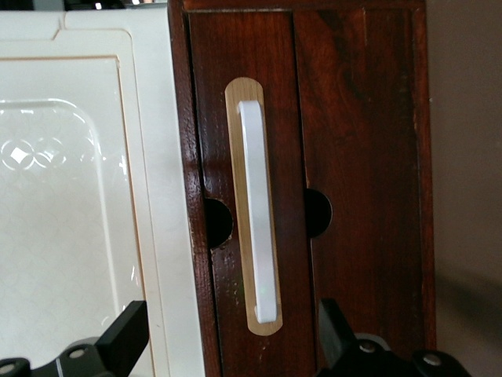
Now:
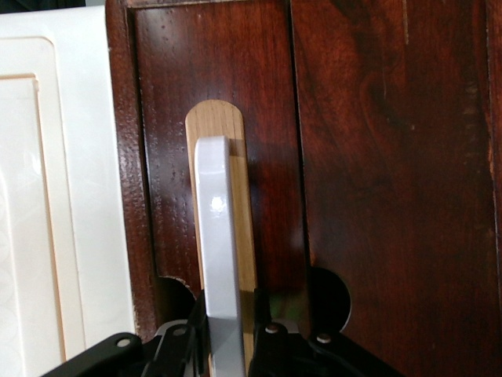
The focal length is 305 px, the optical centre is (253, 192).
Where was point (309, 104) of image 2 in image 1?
[305, 82]
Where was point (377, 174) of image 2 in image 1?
[347, 129]
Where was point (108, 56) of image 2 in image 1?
[170, 44]
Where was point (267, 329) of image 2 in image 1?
on the gripper
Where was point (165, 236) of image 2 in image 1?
[210, 170]
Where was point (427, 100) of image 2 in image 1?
[377, 81]
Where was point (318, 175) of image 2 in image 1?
[310, 129]
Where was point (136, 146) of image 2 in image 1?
[190, 107]
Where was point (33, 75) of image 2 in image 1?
[115, 56]
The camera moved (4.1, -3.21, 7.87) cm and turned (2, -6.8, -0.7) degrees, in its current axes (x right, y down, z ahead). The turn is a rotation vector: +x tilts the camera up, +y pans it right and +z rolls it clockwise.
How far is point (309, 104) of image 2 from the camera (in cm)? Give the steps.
Match in image 1: (305, 82)
Lens distortion: small
With the camera's turn undone = (305, 82) rotated by (-2, 6.8, 0.7) degrees = (344, 92)
Parallax in x = 344 - 309 = 35 px
Pixels from centre = 344 - 253 = 91 px
Depth = (focal length * move right - pixels from centre * move ahead) / parallax = (305 * 4.1 - 91 * 7.87) / 35 = (1250.5 - 716.17) / 35 = 534.33 / 35 = 15.3 cm
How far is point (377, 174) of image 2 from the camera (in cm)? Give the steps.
Match in image 1: (347, 129)
Lens distortion: small
With the camera's turn undone = (347, 129) rotated by (-2, 6.8, 0.7) degrees = (388, 139)
Parallax in y = 139 - 174 = -35 px
Pixels from centre = 139 - 192 = -53 px
Depth = (focal length * move down - pixels from centre * move ahead) / parallax = (305 * (-3.21) - (-53) * 7.87) / (-35) = (-979.05 - (-417.11)) / (-35) = -561.94 / (-35) = 16.1 cm
